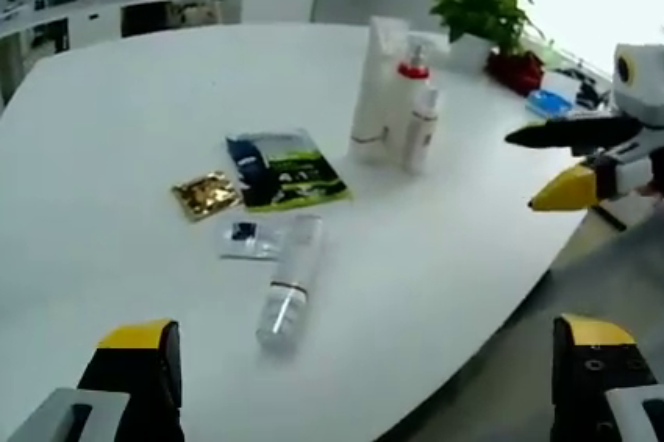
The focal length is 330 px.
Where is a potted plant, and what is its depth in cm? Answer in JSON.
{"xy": [483, 13], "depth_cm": 87.4}
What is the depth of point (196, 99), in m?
0.500
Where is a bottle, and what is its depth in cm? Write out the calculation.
Position in the image: (291, 281)
Endpoints: (274, 276), (310, 287)
Apparent span = √((310 - 274)² + (287 - 276)²) = 38 px
Physical span ≈ 2.8 cm
Distance = focal length · physical span / apparent span = 330 · 2.8 / 38 = 24.3 cm
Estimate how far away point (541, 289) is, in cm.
30.4
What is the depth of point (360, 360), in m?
0.218
